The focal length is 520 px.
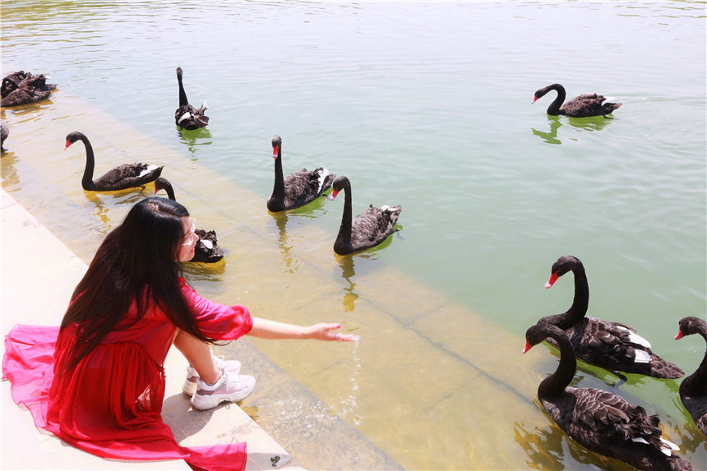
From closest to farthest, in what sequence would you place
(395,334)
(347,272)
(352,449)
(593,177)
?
1. (352,449)
2. (395,334)
3. (347,272)
4. (593,177)

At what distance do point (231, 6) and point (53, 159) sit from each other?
62.2 ft

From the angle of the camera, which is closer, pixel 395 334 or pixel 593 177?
pixel 395 334

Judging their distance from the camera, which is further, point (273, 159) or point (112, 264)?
point (273, 159)

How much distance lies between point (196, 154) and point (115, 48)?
9.91m

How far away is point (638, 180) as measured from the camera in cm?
787

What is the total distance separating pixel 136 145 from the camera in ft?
32.2

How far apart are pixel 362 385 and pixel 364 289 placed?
1.53 meters

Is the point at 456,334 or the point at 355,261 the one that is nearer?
the point at 456,334

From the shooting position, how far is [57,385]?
2.94m

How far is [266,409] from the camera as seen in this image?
3.91m

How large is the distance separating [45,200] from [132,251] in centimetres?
598

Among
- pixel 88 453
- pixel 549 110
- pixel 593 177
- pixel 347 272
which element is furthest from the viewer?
pixel 549 110

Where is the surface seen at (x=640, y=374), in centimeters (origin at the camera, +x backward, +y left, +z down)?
(-445, -244, 118)

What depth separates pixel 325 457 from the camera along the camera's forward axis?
354cm

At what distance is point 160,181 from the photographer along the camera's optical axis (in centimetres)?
685

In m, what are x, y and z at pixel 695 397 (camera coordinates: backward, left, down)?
(-4.09, -2.67, 1.26)

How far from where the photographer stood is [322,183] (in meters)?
7.79

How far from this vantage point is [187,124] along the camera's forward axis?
997cm

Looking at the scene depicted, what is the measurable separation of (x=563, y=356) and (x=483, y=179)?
4404 millimetres

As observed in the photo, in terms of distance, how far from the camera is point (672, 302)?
5340 millimetres

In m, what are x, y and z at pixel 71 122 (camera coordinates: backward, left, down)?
(-10.91, 5.87, -2.35)

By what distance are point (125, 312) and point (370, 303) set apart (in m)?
3.05
